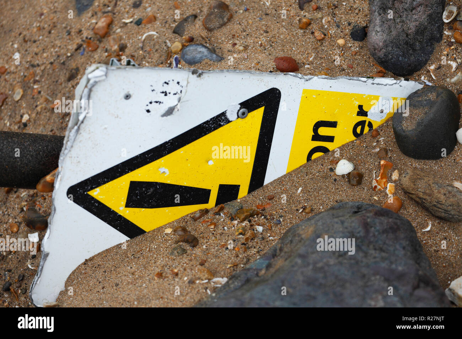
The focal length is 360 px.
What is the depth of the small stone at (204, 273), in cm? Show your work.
Endpoints: (196, 268), (213, 277)
Physical span ≈ 10.1 cm
Apparent span = √((213 − 196)² + (277 − 268)²) = 19 px
Distance from the camera = focal length × physical span ÷ apparent span = 360 × 10.1 ÷ 19 = 191.4 cm
